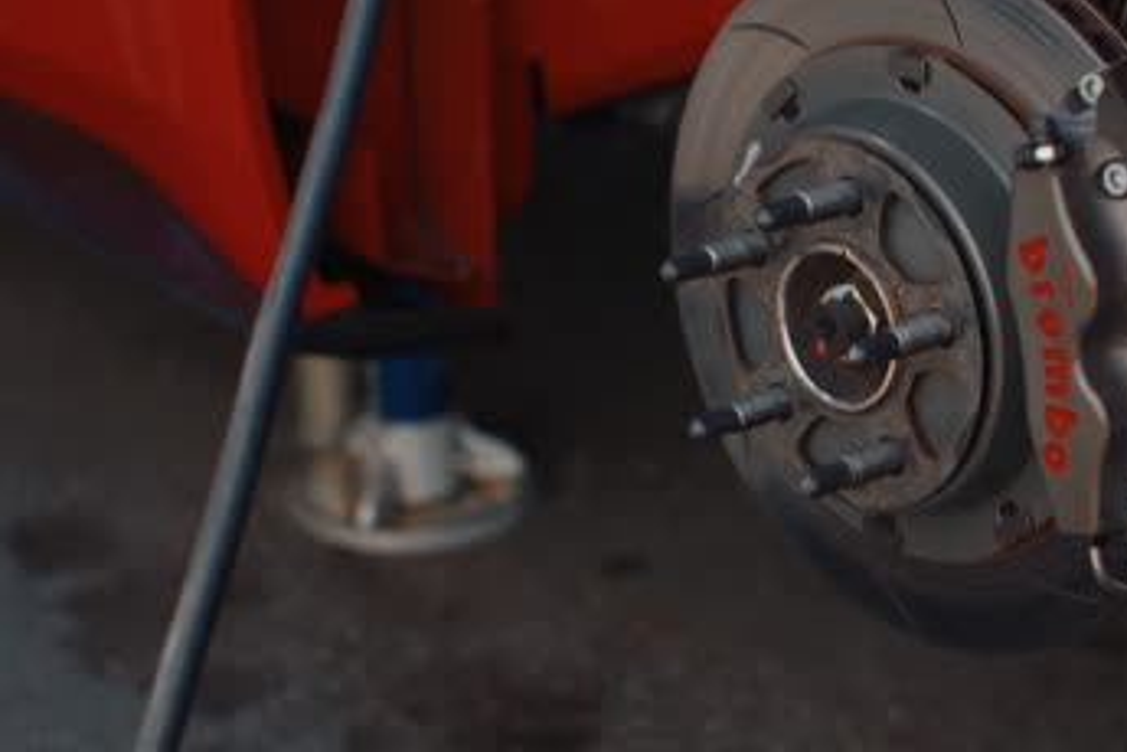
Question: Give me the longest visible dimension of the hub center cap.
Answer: 0.08m

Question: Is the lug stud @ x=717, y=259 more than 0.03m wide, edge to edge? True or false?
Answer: false

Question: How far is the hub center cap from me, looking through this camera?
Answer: 1.56m

